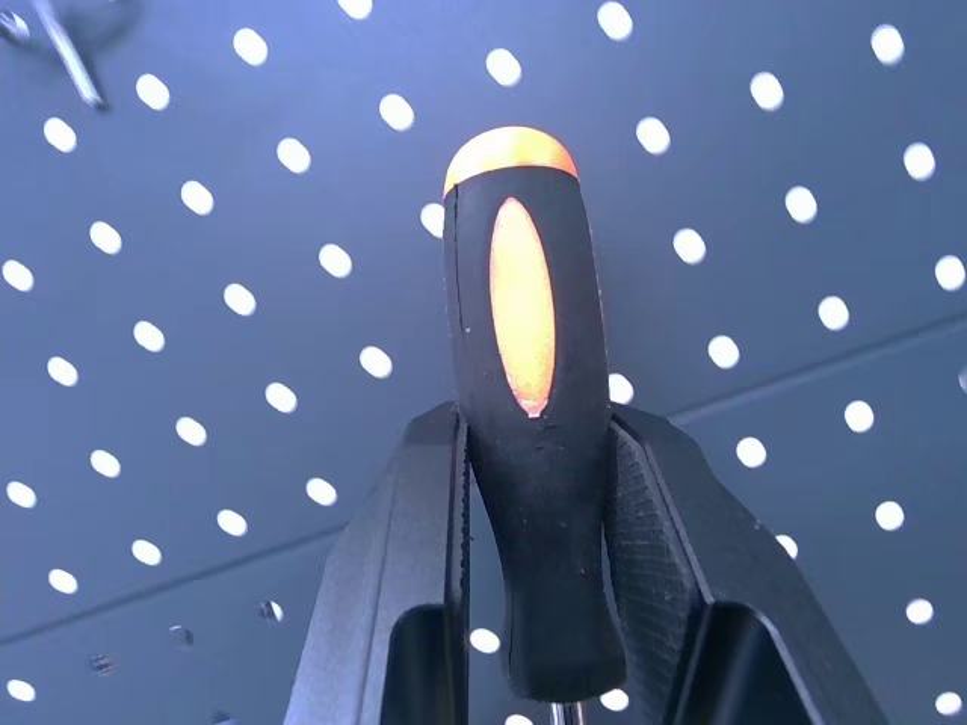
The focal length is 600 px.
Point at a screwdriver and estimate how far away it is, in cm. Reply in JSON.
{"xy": [522, 379], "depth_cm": 8.4}
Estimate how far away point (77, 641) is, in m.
0.162
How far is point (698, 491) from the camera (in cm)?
7.0
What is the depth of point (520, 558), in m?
0.087
